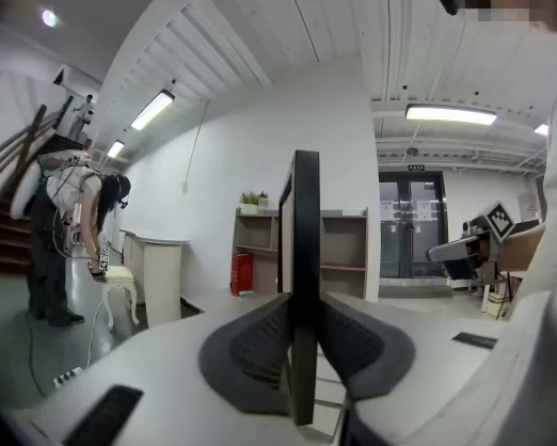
From where the picture was taken, the point at (205,208) is about 1.55 metres away.
From where the picture was taken, the point at (431,276) is about 2.35 metres away.
From where the picture was taken, the dark vertical bar at pixel (306,264) is about 0.10 metres away.
From where the picture was taken, the point at (291,84) is about 1.25 metres away.
